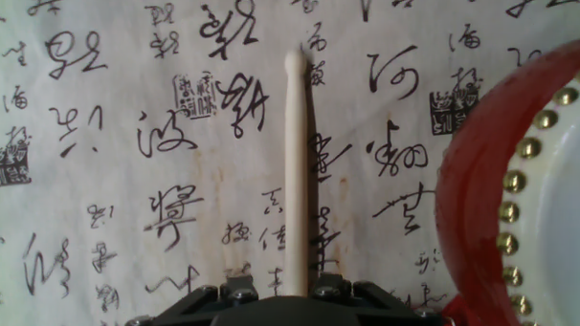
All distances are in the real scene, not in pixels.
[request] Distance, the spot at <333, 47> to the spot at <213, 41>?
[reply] 8.0 centimetres.
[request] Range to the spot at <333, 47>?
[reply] 28.4 centimetres.
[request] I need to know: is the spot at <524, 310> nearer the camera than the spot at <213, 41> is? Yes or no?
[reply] Yes.
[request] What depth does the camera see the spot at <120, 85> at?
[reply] 29.5 centimetres.
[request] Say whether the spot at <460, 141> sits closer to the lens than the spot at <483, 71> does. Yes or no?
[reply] Yes.
